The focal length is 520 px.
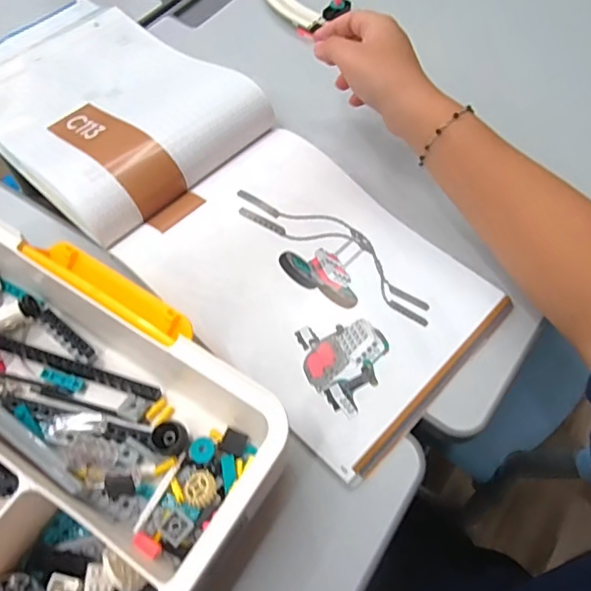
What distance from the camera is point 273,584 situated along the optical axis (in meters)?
0.31

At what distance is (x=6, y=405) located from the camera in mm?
342

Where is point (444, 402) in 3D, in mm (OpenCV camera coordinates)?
(106, 77, 368)

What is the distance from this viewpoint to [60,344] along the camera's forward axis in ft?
1.19

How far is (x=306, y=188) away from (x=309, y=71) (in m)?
0.16

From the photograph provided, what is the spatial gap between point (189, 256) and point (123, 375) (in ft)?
0.34

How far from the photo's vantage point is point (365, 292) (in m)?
0.41

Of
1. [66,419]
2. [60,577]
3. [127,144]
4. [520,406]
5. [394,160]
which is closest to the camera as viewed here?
[60,577]

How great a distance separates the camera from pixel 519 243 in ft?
1.18

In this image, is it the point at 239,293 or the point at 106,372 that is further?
the point at 239,293

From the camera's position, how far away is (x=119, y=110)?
474mm

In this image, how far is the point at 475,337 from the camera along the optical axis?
15.24 inches

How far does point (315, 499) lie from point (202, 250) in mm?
202

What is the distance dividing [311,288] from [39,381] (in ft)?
0.68

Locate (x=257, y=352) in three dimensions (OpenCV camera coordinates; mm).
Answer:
(-28, 42, 376)

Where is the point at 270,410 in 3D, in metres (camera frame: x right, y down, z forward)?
(-0.014, 0.063, 0.281)

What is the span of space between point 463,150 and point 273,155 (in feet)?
0.54

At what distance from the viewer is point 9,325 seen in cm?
35.9

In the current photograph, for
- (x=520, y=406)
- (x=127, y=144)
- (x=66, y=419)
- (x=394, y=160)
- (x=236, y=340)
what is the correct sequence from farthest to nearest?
(x=520, y=406) > (x=394, y=160) > (x=127, y=144) > (x=236, y=340) > (x=66, y=419)

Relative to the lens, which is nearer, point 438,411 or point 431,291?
point 438,411

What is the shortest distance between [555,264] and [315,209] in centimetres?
18.7

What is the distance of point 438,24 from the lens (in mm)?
701

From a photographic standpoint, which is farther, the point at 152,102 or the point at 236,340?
the point at 152,102
